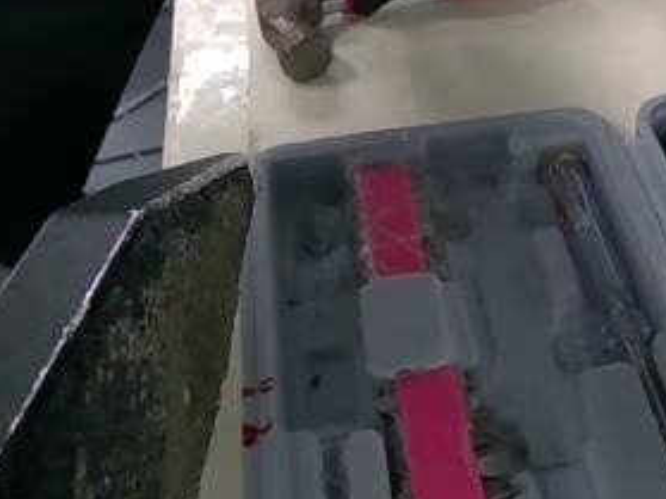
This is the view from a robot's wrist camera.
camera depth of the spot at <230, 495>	246 millimetres
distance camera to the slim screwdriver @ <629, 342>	245 millimetres
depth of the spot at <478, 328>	259 millimetres
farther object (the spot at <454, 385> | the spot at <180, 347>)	the spot at <454, 385>
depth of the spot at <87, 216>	76 millimetres
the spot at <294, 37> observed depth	355 millimetres
